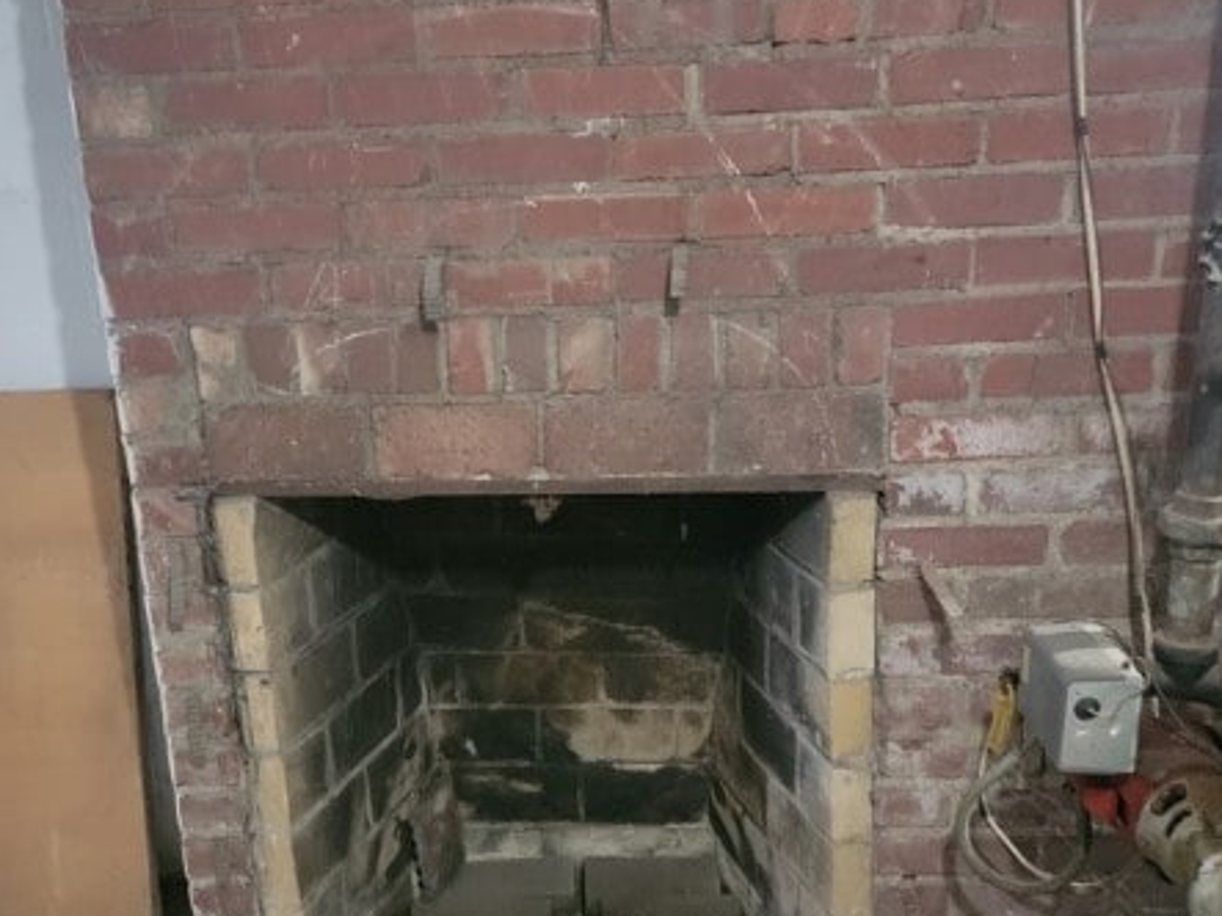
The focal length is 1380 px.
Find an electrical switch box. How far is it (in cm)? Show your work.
Pixel: (1082, 696)
Edges: (1055, 624), (1110, 773)
Apparent size = √((1110 − 1055)² + (773 − 624)²) = 159 px
True size ≈ 16.0 cm
Distance = focal length × true size / apparent size = 1380 × 16.0 / 159 = 138.9 cm
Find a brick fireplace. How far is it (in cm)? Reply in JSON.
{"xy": [644, 197], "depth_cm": 142.3}
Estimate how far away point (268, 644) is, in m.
1.59
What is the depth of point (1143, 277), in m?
1.43
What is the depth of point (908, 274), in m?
1.43
